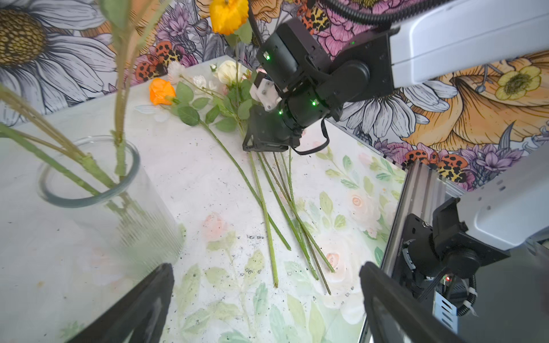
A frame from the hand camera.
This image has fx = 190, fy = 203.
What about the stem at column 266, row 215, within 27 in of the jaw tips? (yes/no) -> yes
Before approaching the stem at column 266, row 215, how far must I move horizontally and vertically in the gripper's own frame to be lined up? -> left: 0.2 in, then down: 6.2 in
